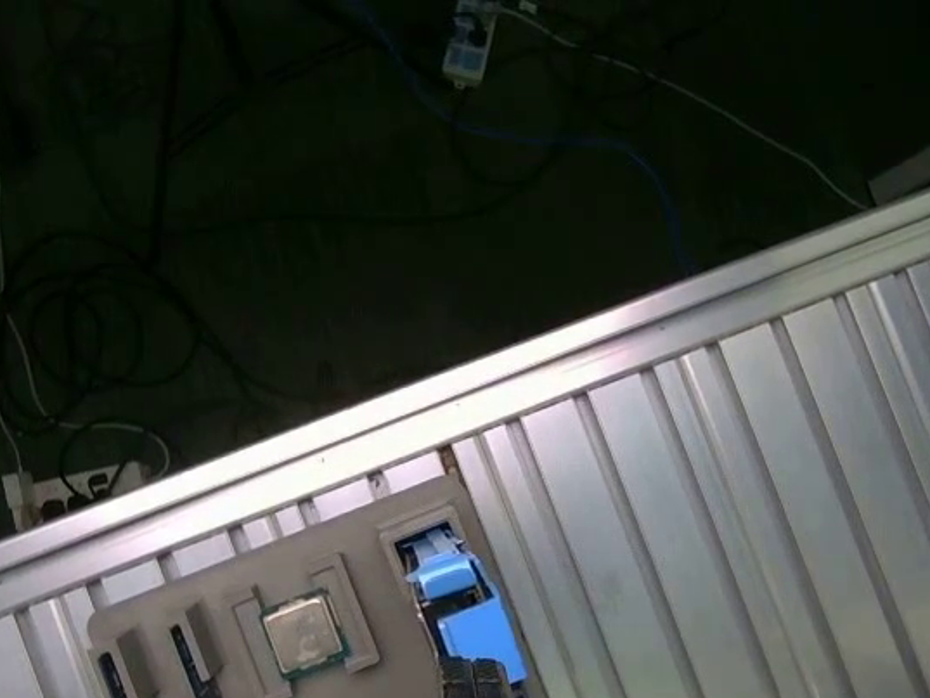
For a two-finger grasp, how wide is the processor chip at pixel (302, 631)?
About 3.3 cm, judging by the image.

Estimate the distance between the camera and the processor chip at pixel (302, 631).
Depth: 34.0 cm.

